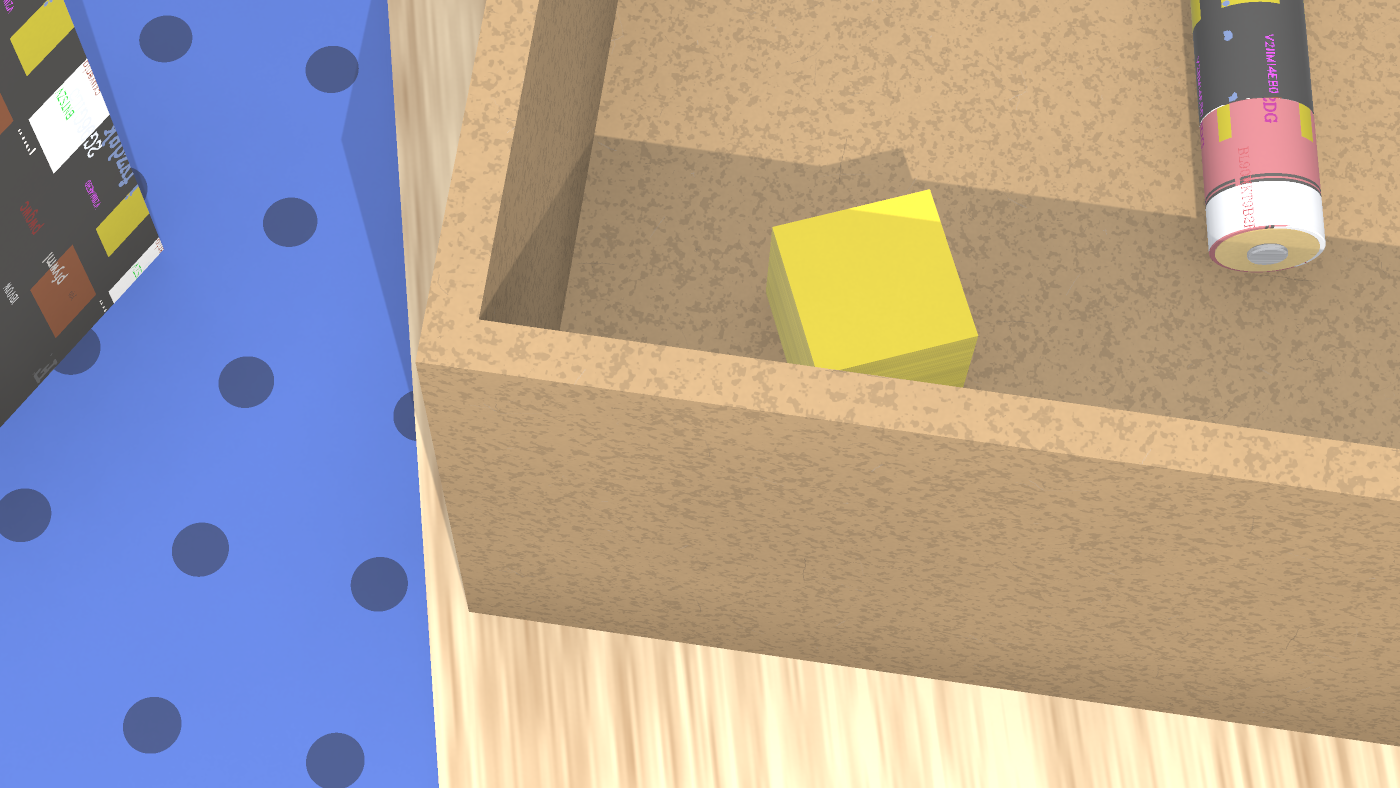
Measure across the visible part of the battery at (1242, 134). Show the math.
True size ≈ 2.0 cm
Opposite edges: (1200, 138), (1314, 129)
Size in pixels = √((1314 − 1200)² + (138 − 129)²) = 114 px
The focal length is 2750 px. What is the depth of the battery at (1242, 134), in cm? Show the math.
Depth = focal length × true size / size in pixels = 2750 × 2.0 / 114 = 48.2 cm
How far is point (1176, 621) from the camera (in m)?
0.436
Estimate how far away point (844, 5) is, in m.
0.532
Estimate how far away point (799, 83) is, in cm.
52.6
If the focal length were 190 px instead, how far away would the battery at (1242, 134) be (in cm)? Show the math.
Depth = focal length × true size / size in pixels = 190 × 2.0 / 114 = 3.3 cm
